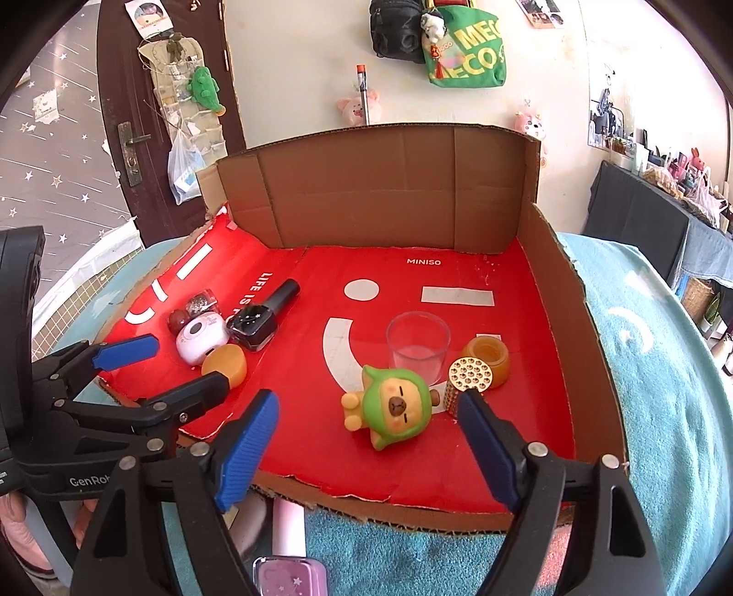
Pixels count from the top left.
Q1. I need the depth offset of pixel (401, 242) relative to pixel (237, 521), please.
A1. 7.6 inches

Q2. Which one is more in the foreground, pixel (280, 121) or pixel (581, 435)?
A2. pixel (581, 435)

Q3. Which has more distance from the camera: pixel (422, 500) or pixel (168, 218)?
A3. pixel (168, 218)

Q4. Determine whether pixel (301, 237) is located at a distance greater than 9 inches from the camera. Yes or no?
A4. yes

Q5. How long would a straight line from pixel (581, 435) to pixel (280, 121) be?
A5. 61.6 inches

